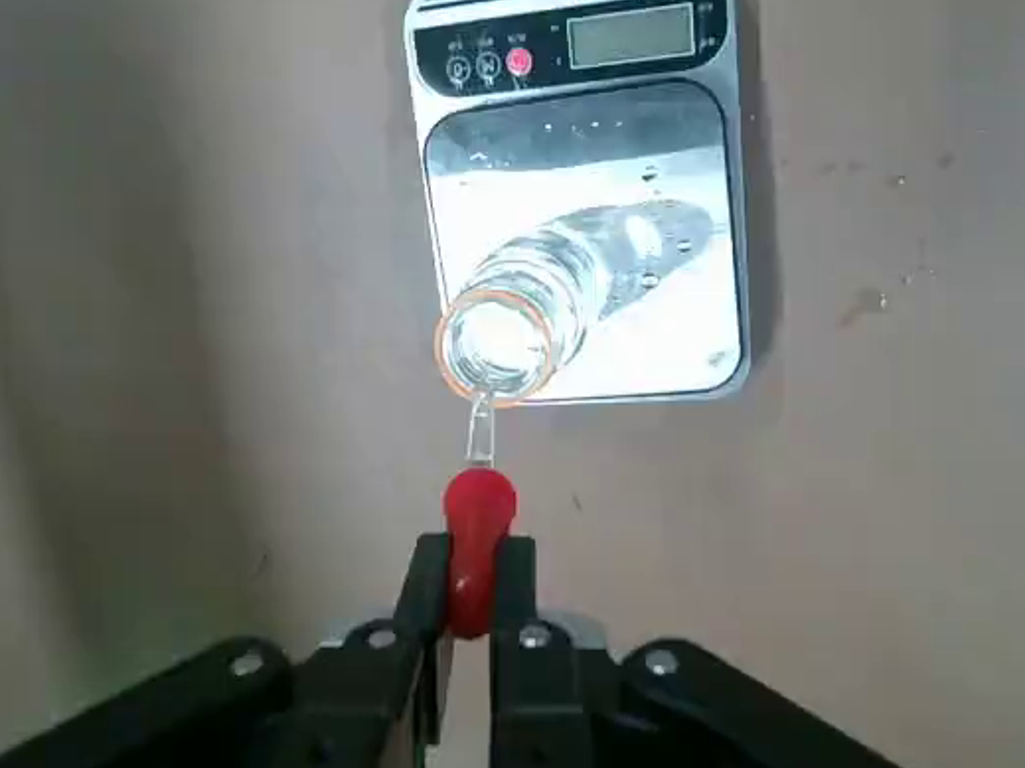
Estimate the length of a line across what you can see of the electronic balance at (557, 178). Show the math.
Actual size: about 14.1 cm
Opposite edges: (425, 186), (740, 169)
Apparent size = sqrt((740 - 425)^2 + (186 - 169)^2) = 315 px
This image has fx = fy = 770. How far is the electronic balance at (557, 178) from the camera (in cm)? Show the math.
Distance from the camera = focal length * actual size / apparent size = 770 * 14.1 / 315 = 34.5 cm
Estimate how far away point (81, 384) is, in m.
0.468
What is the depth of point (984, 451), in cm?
36.8
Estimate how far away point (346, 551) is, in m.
0.461
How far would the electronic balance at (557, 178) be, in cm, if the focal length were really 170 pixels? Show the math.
Distance from the camera = focal length * actual size / apparent size = 170 * 14.1 / 315 = 7.6 cm
